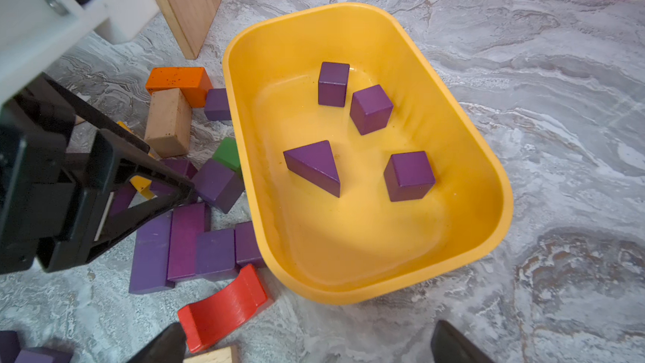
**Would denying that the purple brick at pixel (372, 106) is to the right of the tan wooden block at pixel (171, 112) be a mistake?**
yes

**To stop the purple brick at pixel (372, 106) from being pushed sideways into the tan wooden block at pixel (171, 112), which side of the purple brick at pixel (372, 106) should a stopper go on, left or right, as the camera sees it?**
left

